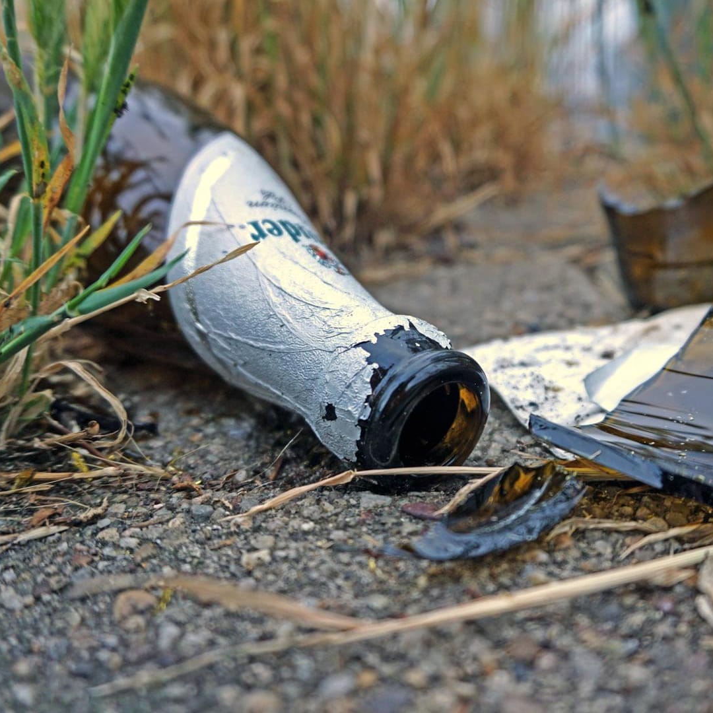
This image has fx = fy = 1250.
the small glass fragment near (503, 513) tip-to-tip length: 31 mm.
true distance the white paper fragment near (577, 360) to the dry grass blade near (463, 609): 125 mm.
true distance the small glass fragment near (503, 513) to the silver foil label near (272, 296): 68 mm.
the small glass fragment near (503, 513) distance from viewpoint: 219 mm.
